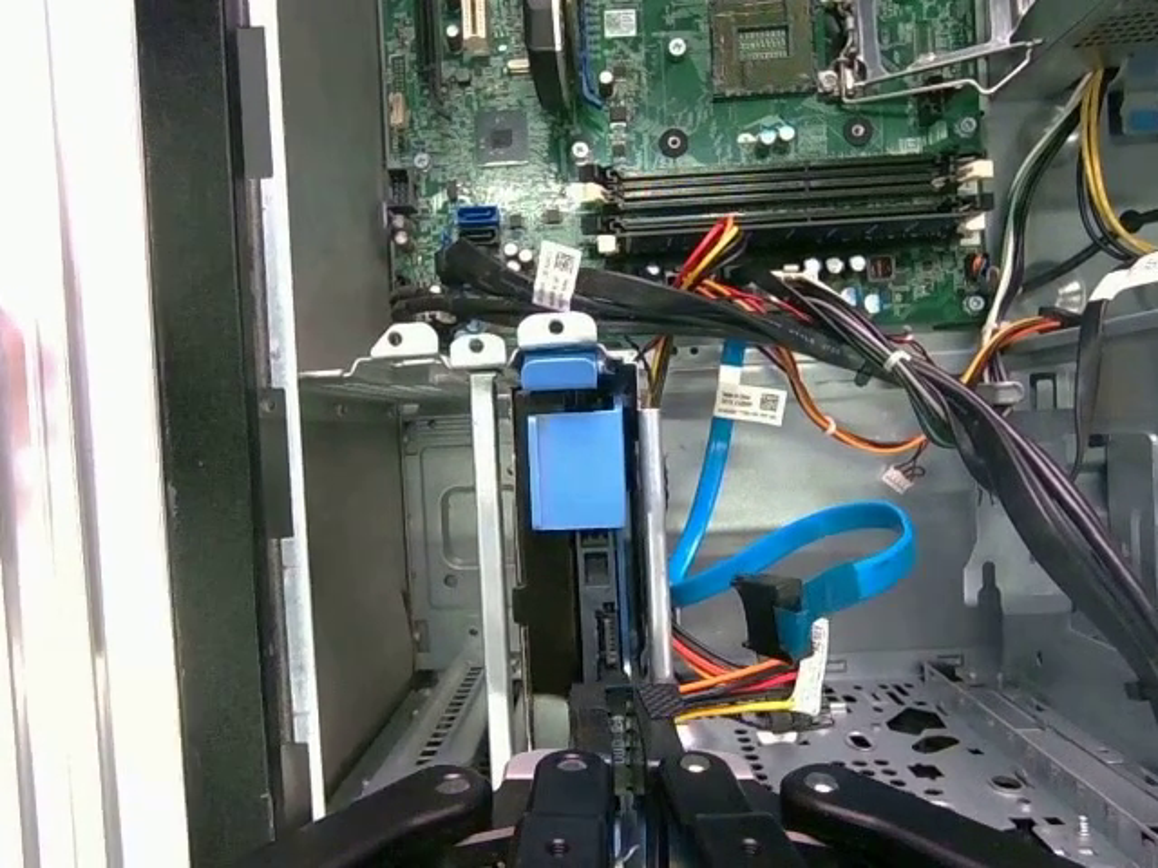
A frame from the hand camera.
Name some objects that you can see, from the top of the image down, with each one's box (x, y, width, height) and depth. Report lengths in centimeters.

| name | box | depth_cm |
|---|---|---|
| green motherboard | [382, 0, 602, 327] | 29.5 |
| yellow wire | [1080, 71, 78, 184] | 26.9 |
| black memory slot | [615, 172, 329, 32] | 28.5 |
| black memory slot | [615, 183, 329, 30] | 28.5 |
| black memory slot | [584, 208, 380, 47] | 27.5 |
| black cable bundle | [393, 241, 472, 130] | 22.6 |
| black cable bundle | [773, 280, 385, 438] | 18.8 |
| orange wire | [773, 320, 287, 136] | 26.5 |
| blue plastic latch | [519, 351, 80, 41] | 15.5 |
| blue plastic latch | [527, 409, 101, 123] | 16.0 |
| blue plastic latch | [671, 501, 245, 157] | 17.9 |
| orange wire | [673, 638, 54, 40] | 21.3 |

